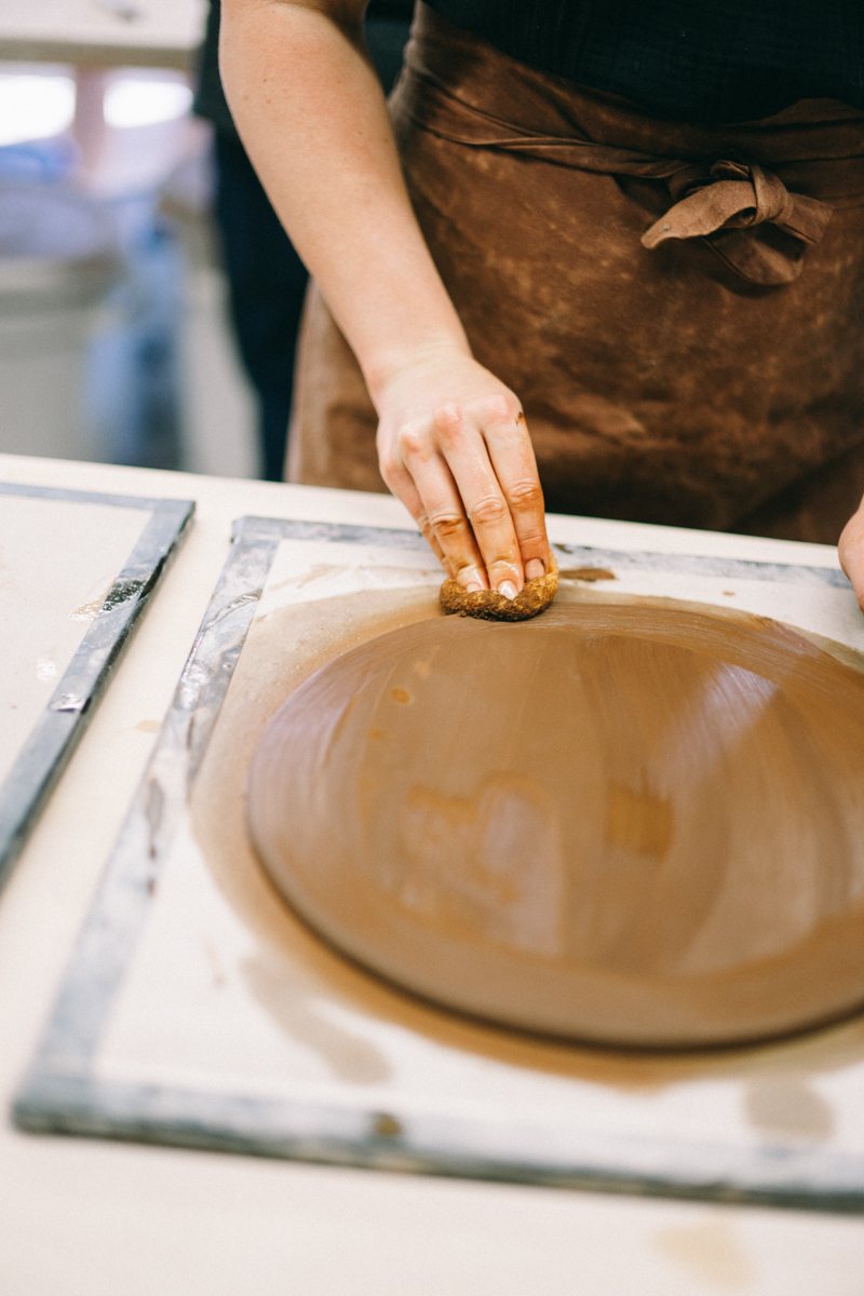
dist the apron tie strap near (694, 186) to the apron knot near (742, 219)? 4 cm
